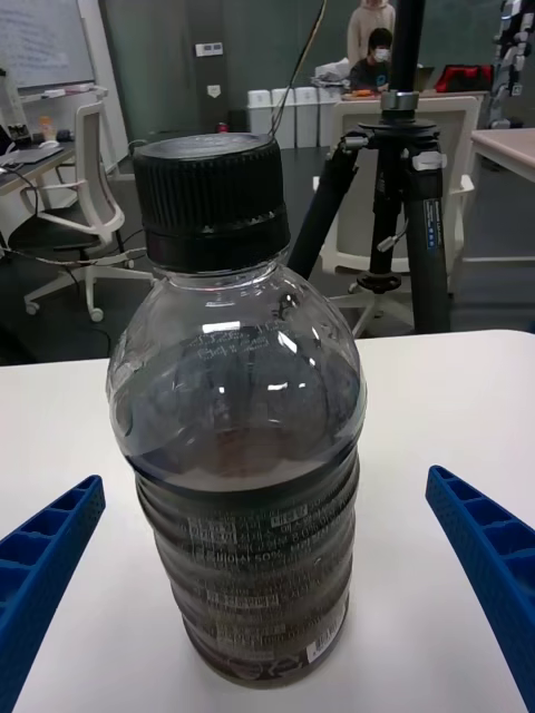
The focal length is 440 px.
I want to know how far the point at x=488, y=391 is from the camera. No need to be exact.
30 cm
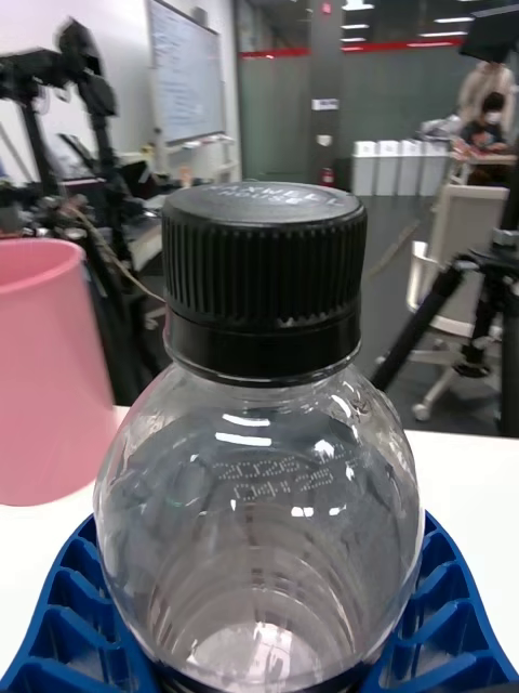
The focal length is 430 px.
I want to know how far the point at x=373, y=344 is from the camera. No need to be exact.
248 cm
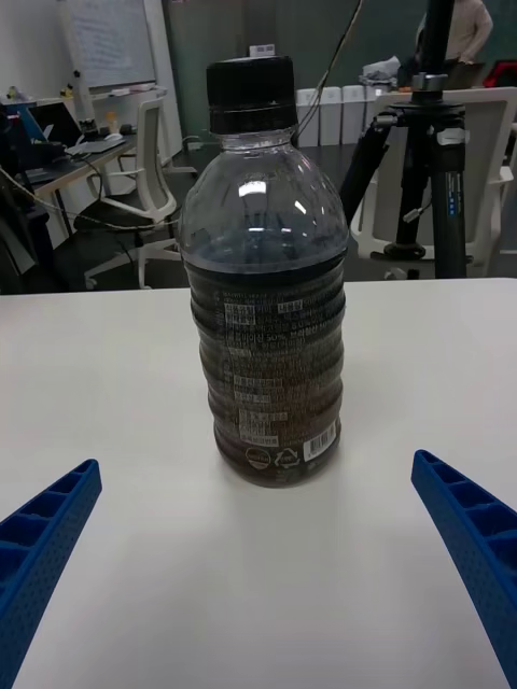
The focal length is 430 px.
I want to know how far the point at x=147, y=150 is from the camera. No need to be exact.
207 cm
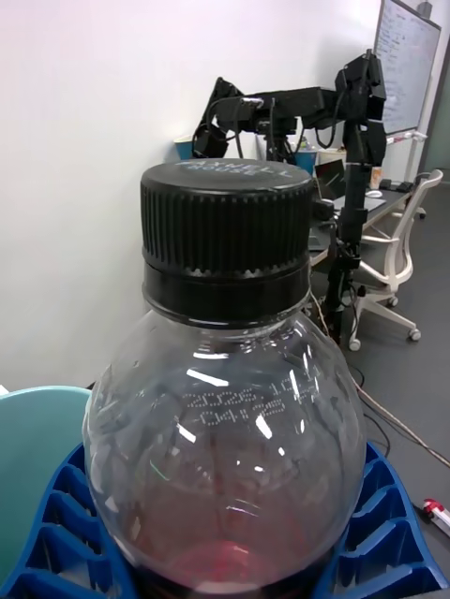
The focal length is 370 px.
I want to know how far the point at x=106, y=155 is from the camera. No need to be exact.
148 cm
